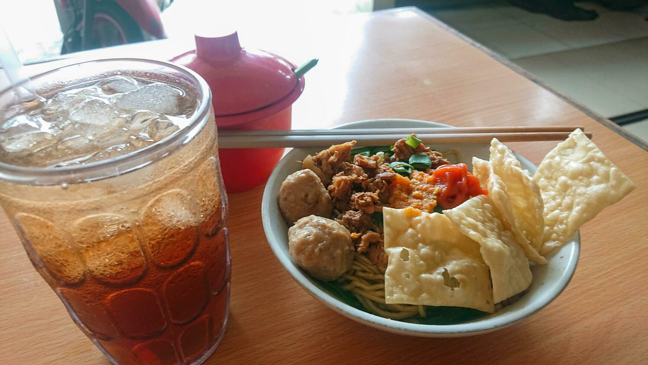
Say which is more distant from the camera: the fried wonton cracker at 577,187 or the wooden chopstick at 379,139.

The wooden chopstick.

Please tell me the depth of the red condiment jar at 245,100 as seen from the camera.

~32 cm.

